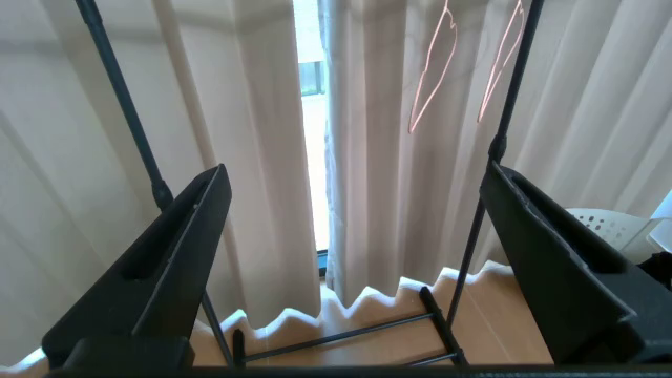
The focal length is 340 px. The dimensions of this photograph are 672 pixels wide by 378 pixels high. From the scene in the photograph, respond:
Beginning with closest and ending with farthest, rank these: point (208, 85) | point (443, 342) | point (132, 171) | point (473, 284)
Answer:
point (208, 85) → point (132, 171) → point (443, 342) → point (473, 284)

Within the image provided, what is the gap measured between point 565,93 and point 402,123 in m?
0.510

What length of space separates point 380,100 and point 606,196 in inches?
42.19

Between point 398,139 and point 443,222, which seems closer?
point 398,139

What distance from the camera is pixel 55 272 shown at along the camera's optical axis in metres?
1.038

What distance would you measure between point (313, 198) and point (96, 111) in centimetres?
61.6

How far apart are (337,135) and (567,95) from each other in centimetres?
69.1

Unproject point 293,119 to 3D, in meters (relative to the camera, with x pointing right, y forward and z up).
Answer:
(-0.098, 0.853, 0.175)

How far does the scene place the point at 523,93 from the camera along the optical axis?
0.960m

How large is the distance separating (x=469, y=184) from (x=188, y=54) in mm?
955

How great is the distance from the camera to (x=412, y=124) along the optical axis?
36.29 inches

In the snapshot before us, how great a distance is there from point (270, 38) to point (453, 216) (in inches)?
33.08

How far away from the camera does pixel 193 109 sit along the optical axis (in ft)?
2.581

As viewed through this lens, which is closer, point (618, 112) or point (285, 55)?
point (285, 55)

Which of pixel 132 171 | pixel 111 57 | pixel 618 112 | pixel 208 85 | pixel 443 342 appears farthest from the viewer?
pixel 443 342

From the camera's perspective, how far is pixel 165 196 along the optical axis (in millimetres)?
646

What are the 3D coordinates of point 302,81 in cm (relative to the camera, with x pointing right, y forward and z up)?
(-7.3, 83.9, 26.4)

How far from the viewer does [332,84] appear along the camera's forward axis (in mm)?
807

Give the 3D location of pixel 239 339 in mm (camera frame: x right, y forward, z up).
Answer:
(-349, 1285, -565)

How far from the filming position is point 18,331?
3.763ft

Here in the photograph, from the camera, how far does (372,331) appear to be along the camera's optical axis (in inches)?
51.11

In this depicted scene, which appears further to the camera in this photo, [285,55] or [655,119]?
[655,119]

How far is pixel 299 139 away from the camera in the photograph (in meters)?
0.883
